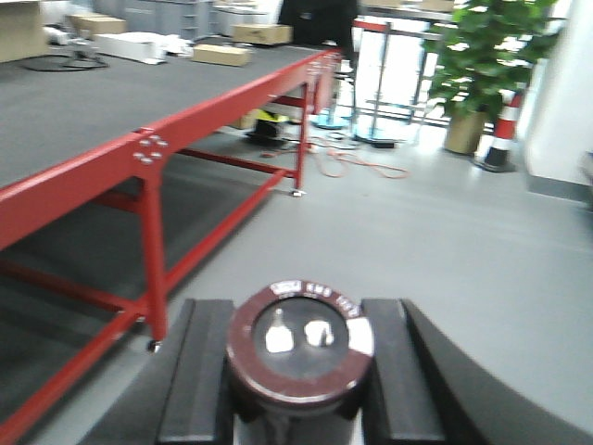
From the viewpoint of this photo, the cylindrical capacitor at x=302, y=347 is 9.3cm away.
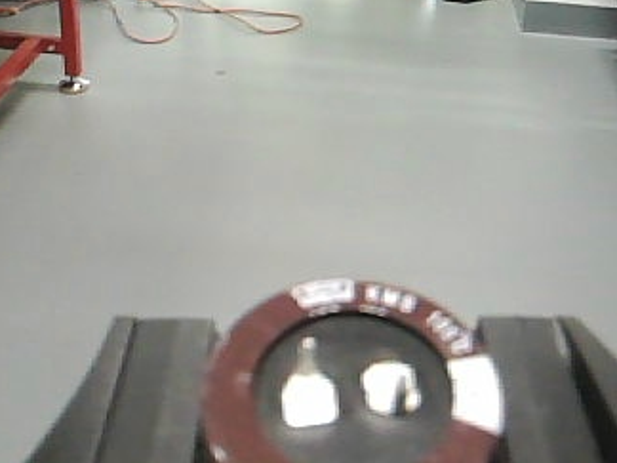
From the viewpoint of this photo, pixel x=75, y=191 is 211.0cm away.
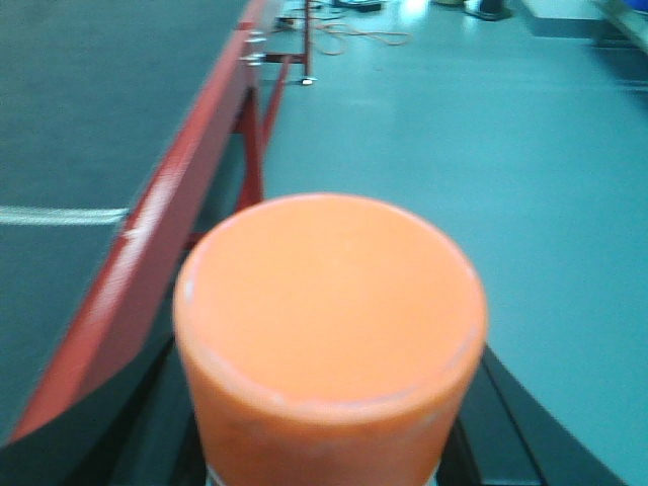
From the viewpoint of this photo, pixel x=177, y=169 is 68.6cm away.
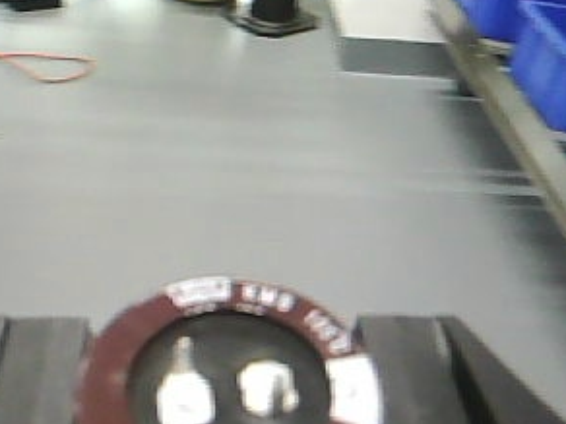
From the viewpoint of this photo, the cylindrical capacitor at x=225, y=415 is 10.0cm away.
